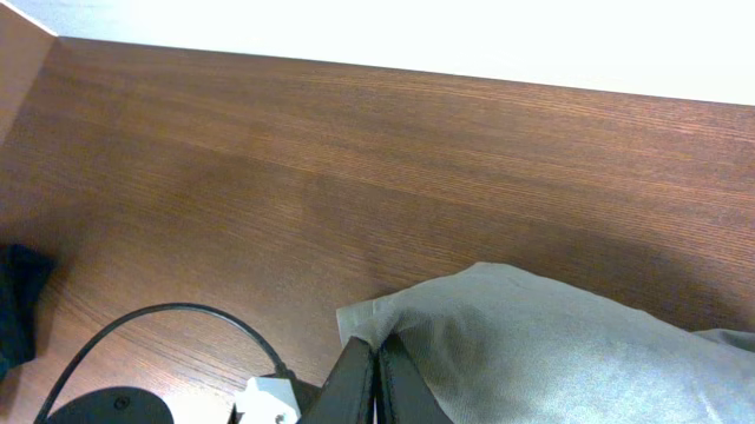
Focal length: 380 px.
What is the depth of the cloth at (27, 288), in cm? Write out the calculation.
Physical size ≈ 15.6 cm
Opposite edges: (27, 249), (27, 360)
Apparent size = 360 - 249 = 111 px
Distance from the camera = focal length × physical size / apparent size = 380 × 15.6 / 111 = 53.4 cm
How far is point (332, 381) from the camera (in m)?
0.07
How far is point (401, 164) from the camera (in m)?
0.43
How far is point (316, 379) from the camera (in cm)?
39.9
